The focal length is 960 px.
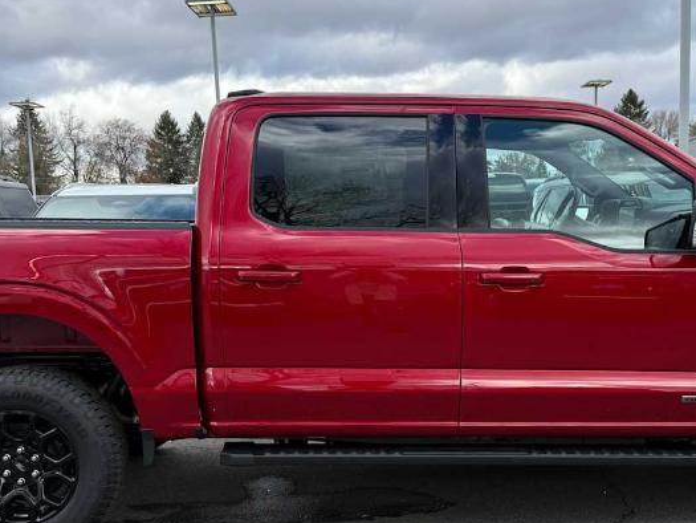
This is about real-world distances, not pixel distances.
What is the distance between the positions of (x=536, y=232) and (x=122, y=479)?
82.7 inches

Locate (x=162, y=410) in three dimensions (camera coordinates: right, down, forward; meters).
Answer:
(-0.81, 0.65, 4.18)

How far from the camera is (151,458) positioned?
4.27 metres

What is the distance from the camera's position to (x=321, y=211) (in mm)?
4217

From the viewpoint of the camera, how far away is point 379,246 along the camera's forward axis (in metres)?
4.10

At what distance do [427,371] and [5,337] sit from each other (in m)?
1.91

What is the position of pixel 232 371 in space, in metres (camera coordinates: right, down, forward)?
(-0.50, 0.48, 4.15)

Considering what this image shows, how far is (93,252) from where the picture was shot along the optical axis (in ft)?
13.5

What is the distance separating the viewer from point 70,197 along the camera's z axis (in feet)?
31.7

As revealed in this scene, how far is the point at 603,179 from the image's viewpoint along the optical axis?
4260 mm

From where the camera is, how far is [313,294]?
13.4ft

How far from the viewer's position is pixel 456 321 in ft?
13.4

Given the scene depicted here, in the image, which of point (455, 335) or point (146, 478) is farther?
point (146, 478)

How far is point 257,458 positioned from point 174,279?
0.87m

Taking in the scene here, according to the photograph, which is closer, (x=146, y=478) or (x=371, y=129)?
(x=371, y=129)

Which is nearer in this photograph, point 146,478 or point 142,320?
point 142,320

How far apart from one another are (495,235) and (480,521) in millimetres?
1430

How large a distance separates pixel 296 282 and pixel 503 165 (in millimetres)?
1059

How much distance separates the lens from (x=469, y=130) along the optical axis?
429cm

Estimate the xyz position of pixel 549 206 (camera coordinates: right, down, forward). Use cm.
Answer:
(88, -24, 421)

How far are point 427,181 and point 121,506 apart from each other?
2.34 metres
